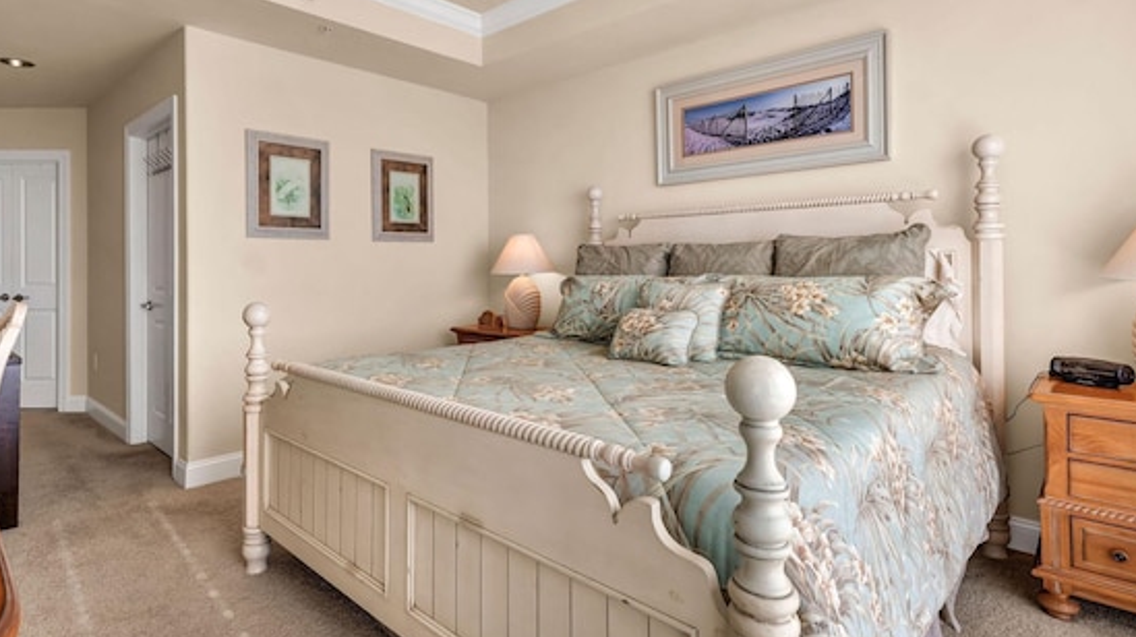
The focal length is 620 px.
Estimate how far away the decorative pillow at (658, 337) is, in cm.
230.3
